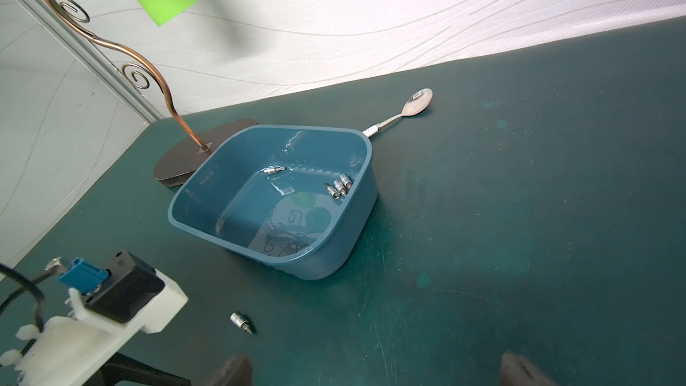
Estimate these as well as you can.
Input: Give the pixel coordinates of the storage box.
Output: <347, 238>
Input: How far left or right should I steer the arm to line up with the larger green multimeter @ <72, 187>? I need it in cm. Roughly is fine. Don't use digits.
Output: Larger green multimeter not visible
